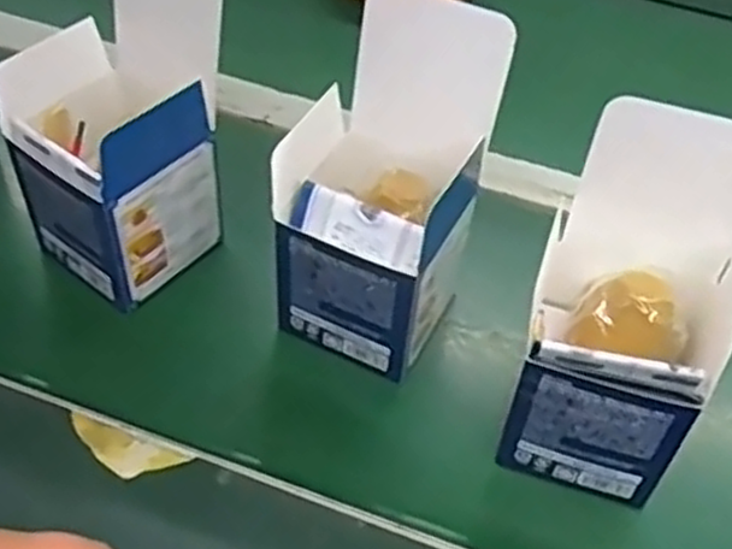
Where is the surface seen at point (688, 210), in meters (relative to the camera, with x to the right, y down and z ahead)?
(0.151, -0.030, 0.415)

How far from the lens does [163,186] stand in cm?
49.2

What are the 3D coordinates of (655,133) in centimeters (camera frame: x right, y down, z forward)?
(12.8, -6.3, 39.3)

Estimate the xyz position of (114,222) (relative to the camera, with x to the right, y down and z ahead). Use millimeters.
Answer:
(-133, -28, 474)

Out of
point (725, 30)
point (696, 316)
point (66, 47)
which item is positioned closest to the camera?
point (696, 316)

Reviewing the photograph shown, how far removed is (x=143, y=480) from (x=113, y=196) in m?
0.15

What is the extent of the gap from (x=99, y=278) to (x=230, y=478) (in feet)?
0.48

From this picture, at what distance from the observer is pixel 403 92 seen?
477 mm

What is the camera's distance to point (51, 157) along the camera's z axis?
1.572ft

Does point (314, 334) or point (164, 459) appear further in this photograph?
point (314, 334)

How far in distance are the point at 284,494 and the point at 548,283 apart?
174mm

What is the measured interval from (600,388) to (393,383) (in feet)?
0.44

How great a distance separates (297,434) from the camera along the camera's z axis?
0.52 m

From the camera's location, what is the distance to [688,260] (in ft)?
1.42

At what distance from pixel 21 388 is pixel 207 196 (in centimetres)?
14.9

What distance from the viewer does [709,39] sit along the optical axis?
0.77m

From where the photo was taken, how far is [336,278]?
1.537ft

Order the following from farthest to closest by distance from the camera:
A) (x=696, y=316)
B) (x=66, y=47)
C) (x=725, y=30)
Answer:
1. (x=725, y=30)
2. (x=66, y=47)
3. (x=696, y=316)

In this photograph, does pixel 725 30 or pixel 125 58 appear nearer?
pixel 125 58

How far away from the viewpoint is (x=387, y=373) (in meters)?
0.50

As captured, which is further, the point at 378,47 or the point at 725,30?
the point at 725,30

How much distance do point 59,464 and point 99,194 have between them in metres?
0.14

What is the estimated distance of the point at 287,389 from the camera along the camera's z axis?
0.52 meters
